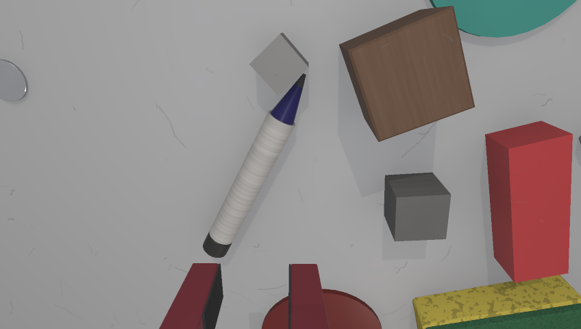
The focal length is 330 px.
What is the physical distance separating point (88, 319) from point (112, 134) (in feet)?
0.541

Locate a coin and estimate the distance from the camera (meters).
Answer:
(11, 81), 0.193 meters

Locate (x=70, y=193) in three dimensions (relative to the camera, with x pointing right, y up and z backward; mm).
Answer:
(-148, -20, -223)

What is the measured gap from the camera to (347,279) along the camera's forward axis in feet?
0.792

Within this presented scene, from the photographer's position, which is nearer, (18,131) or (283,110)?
(283,110)

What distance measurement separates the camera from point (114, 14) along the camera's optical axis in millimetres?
178

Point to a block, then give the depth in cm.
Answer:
(279,64), 16.5 cm

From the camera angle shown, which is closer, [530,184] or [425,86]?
[425,86]

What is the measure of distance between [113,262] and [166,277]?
1.56 inches

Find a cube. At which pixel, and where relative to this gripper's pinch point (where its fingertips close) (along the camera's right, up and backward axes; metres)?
(416,207), offset (0.082, 0.020, -0.058)

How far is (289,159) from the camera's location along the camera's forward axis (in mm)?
207

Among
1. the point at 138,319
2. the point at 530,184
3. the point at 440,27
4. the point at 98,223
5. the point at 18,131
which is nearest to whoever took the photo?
the point at 440,27

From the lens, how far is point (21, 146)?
211mm

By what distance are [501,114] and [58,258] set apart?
1.023 ft

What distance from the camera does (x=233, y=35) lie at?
0.590 ft

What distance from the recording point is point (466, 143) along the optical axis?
0.198 meters

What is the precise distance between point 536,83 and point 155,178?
231 millimetres

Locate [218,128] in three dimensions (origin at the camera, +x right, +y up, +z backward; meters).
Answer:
(-0.044, 0.022, -0.201)

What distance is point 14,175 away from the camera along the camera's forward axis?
0.722 feet

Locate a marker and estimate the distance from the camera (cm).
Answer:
(254,171), 19.2 cm

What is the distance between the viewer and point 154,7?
17.6 centimetres
